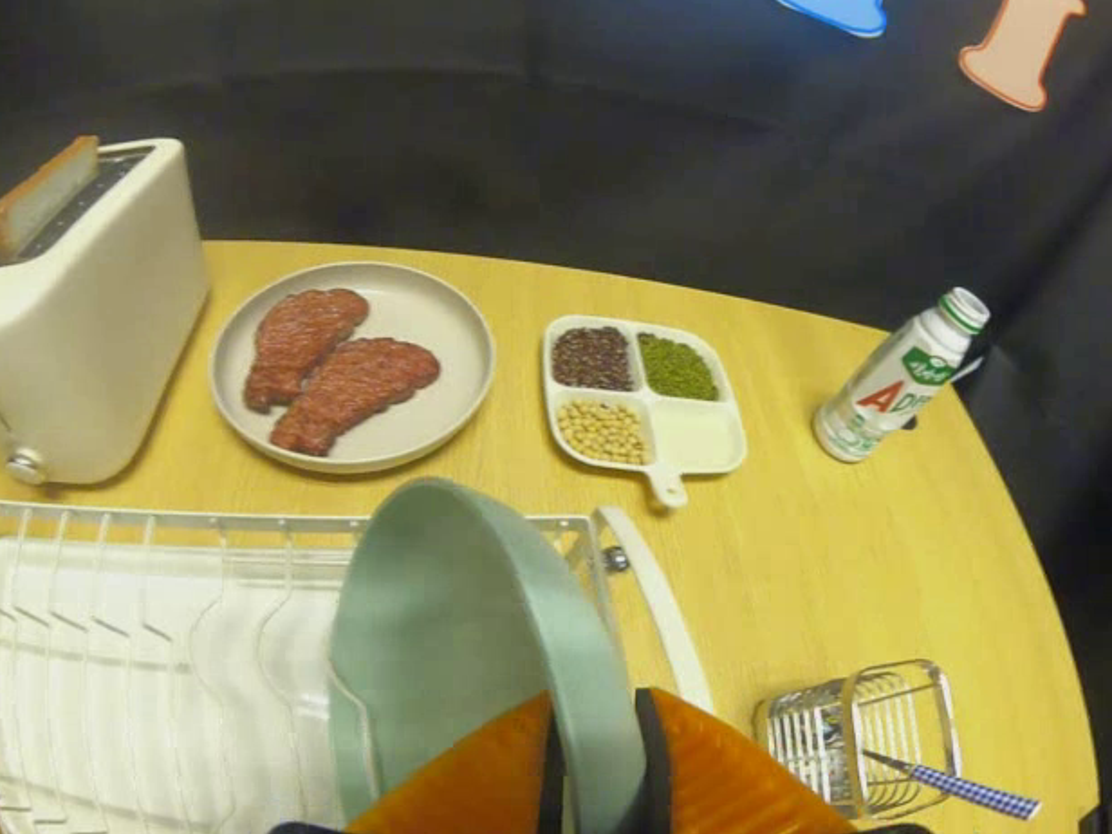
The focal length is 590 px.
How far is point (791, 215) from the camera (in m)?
0.624
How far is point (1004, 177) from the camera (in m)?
0.574
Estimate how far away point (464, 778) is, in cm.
9.3
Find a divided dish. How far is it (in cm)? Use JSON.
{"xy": [643, 399], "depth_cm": 44.5}
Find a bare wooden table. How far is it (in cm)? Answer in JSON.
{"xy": [815, 571], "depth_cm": 42.0}
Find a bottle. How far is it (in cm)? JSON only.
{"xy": [899, 379], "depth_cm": 41.9}
